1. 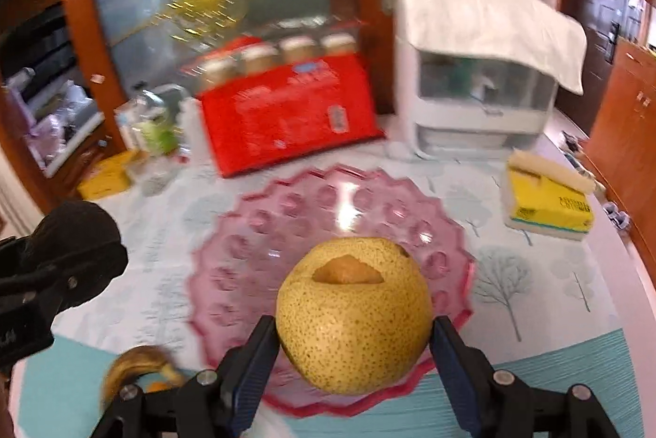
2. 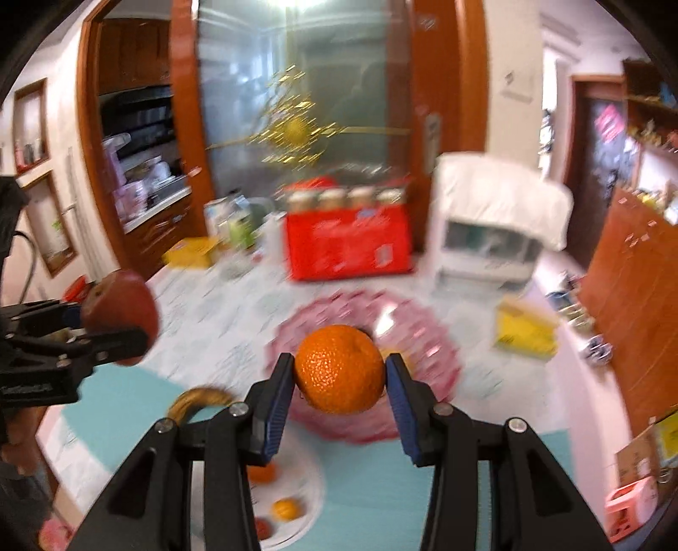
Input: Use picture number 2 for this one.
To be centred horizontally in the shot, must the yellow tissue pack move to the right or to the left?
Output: left
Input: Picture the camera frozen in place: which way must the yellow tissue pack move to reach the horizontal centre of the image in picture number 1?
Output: left
